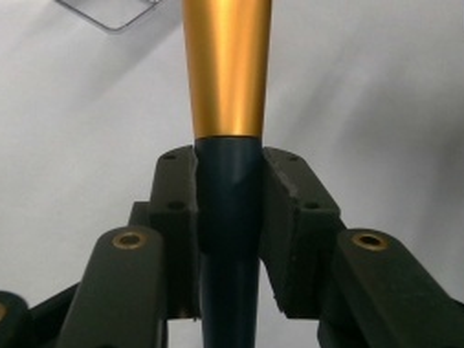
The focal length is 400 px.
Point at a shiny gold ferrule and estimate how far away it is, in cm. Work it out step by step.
Location: (226, 22)
Edges: (189, 69), (266, 69)
Span in pixels = 266 - 189 = 77 px
Real span ~ 1.7 cm
Distance from the camera = focal length * real span / span in pixels = 400 * 1.7 / 77 = 8.8 cm
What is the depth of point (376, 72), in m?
0.284
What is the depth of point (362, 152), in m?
0.244
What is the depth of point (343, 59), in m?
0.285
